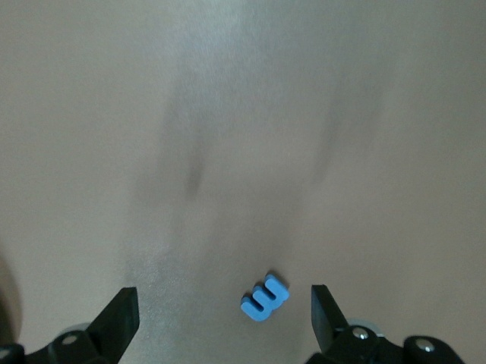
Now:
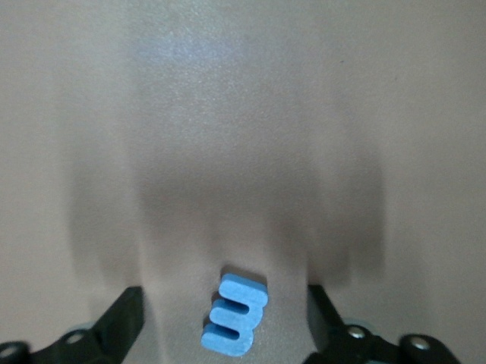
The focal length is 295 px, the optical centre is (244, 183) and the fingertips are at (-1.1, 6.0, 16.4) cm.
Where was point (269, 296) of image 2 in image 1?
[289, 295]
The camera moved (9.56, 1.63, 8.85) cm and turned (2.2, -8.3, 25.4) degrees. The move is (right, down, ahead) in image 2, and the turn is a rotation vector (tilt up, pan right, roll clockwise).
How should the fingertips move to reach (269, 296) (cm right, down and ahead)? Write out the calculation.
In image 1: (289, 295)
Lens distortion: small
With the camera's turn undone = (289, 295) rotated by (-2.2, 8.3, -25.4) degrees = (383, 271)
Shift in x = 383 - 269 = 114 px
Pixels from centre = 383 - 244 = 139 px
Depth = (focal length * move right - pixels from centre * move ahead) / shift = (295 * 9.56 - 139 * 8.85) / 114 = (2820.2 - 1230.15) / 114 = 1590.05 / 114 = 13.9 cm
Right of the camera = (x - centre x) * depth / focal length = (269 - 244) * 13.9 / 295 = 1.2 cm
Down from the camera = (y - centre y) * depth / focal length = (296 - 183) * 13.9 / 295 = 5.3 cm
From the fingertips = (right, down, depth) - fingertips = (1.2, 5.3, 13.9) - (-1.1, 6.0, 16.4) = (2.3, -0.7, -2.5) cm
Would the fingertips close on that exact spot? maybe
